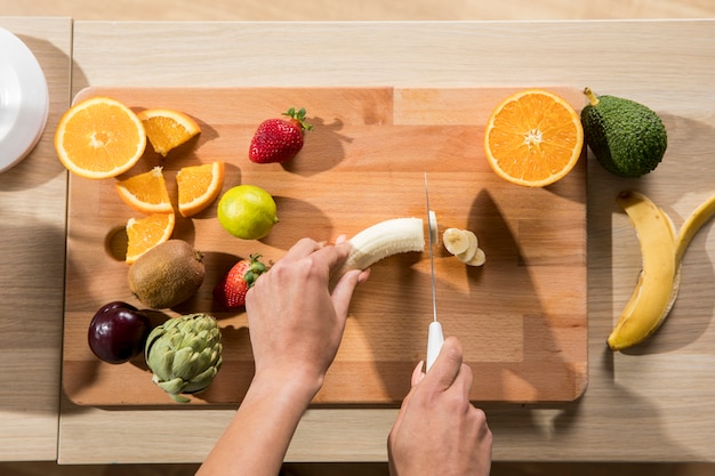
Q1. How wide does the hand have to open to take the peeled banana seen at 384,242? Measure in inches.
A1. 1.0 inches

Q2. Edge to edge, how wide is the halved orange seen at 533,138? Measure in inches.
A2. 3.0 inches

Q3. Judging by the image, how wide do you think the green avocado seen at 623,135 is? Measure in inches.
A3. 2.2 inches

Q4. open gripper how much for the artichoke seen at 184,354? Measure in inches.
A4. 2.3 inches

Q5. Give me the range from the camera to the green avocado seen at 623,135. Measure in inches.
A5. 32.6 inches

